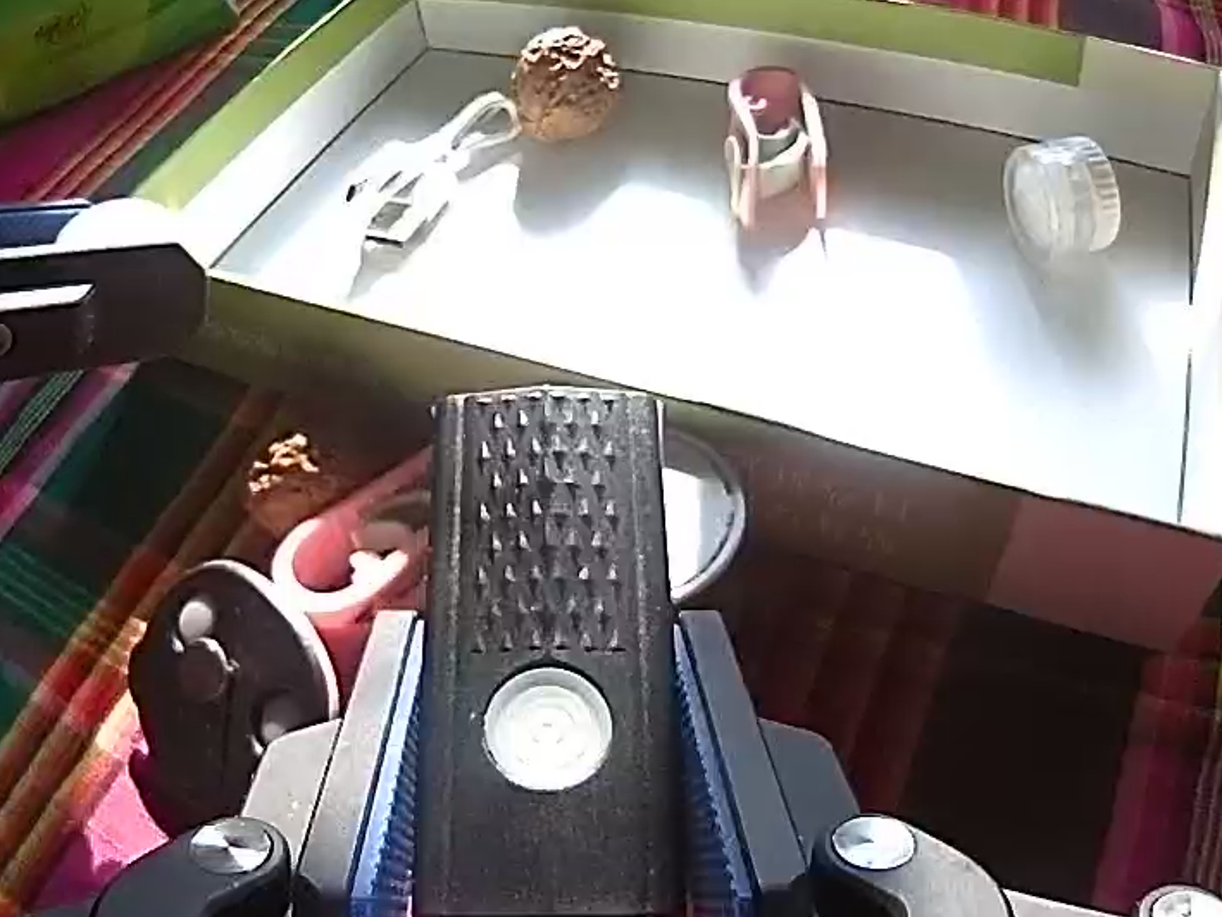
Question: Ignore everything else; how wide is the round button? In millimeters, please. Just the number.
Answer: 13

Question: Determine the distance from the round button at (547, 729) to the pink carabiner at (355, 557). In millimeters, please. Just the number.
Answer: 90

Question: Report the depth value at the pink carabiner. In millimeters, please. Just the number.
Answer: 187

